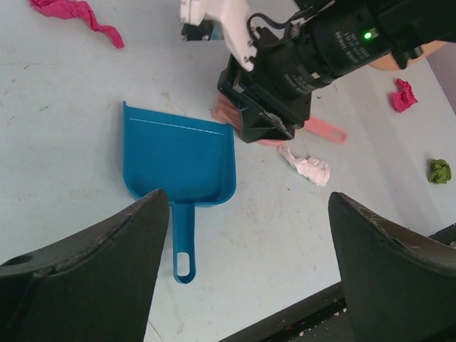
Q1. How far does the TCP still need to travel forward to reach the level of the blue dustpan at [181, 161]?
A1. Still 145 mm.

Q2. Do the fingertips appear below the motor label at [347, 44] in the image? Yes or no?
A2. Yes.

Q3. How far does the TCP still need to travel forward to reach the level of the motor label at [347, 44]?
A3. Still 142 mm.

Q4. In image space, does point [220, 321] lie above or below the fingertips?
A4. In the photo, point [220, 321] is below the fingertips.

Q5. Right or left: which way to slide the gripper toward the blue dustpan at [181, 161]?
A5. For the blue dustpan at [181, 161], it's left.

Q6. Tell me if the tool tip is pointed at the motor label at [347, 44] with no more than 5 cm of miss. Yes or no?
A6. no

